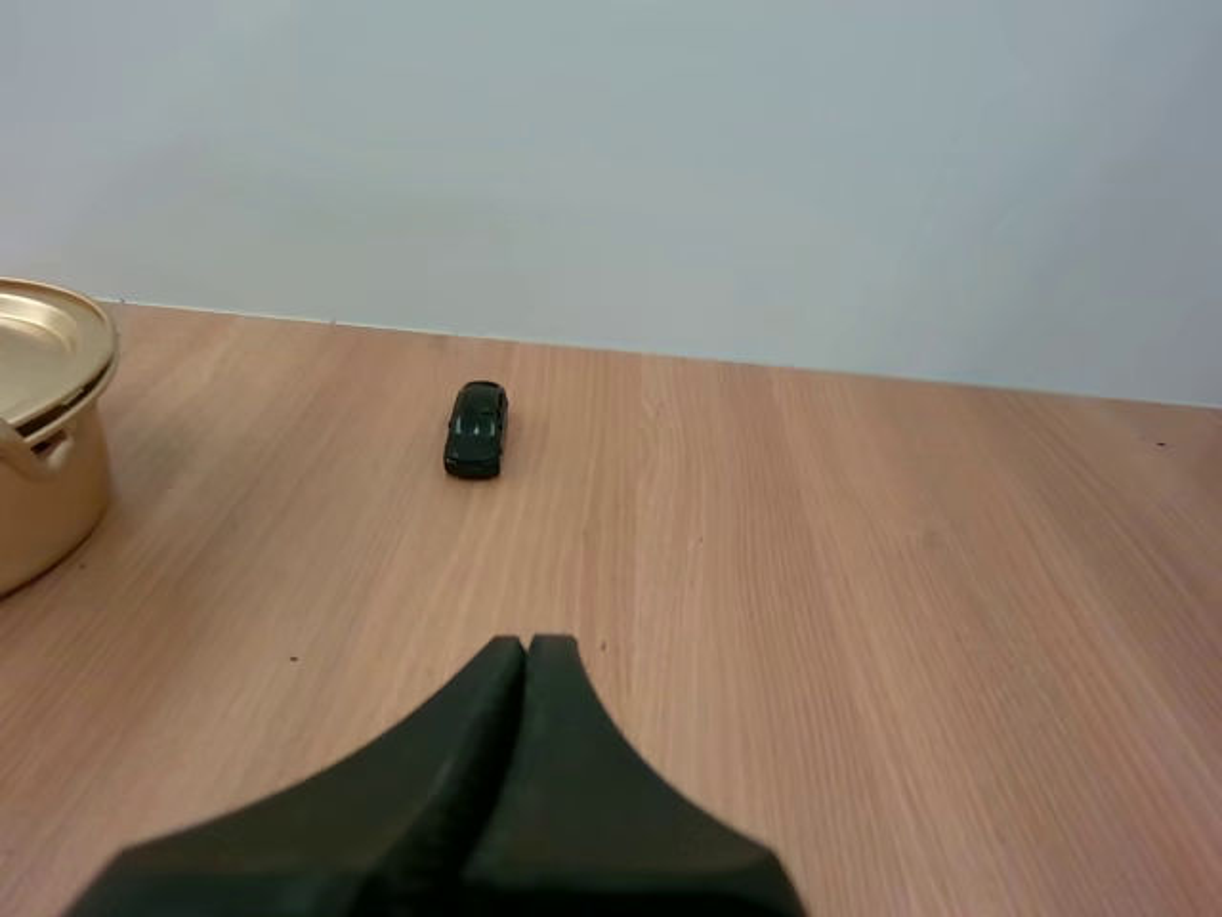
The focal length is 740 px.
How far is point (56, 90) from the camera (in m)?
0.405
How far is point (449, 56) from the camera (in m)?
0.389
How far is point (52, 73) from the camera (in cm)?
40.0
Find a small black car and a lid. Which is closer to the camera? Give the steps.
Small black car: at (482, 405), depth: about 37.7 cm
Lid: at (58, 335), depth: about 30.6 cm
Depths: 30.6 < 37.7
Answer: lid
